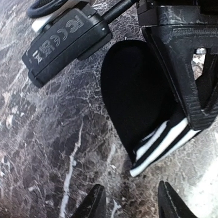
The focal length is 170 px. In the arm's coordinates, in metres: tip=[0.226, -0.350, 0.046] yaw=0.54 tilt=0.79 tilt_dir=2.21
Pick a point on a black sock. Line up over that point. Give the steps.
Black sock: at (132, 97)
Spot straight below the gripper: (135, 183)
Offset right in the image: about -0.001 m
Offset up in the image: about 0.074 m
Image right, in the arm's axes = (cos(yaw), sin(yaw)) = (cos(0.54), sin(0.54)) = (0.858, 0.514)
Image up, in the arm's axes = (-sin(yaw), cos(yaw)) = (-0.514, 0.858)
Move = offset right * image right + offset up * image up = -0.001 * (0.858, 0.514) + 0.074 * (-0.514, 0.858) = (-0.039, 0.063) m
New position = tip + move = (0.226, -0.350) + (-0.039, 0.063) = (0.187, -0.287) m
Distance to move = sqrt((-0.039)^2 + 0.063^2) = 0.074 m
Lined up before moving (within 0.02 m)? 0.074 >= 0.02, so no
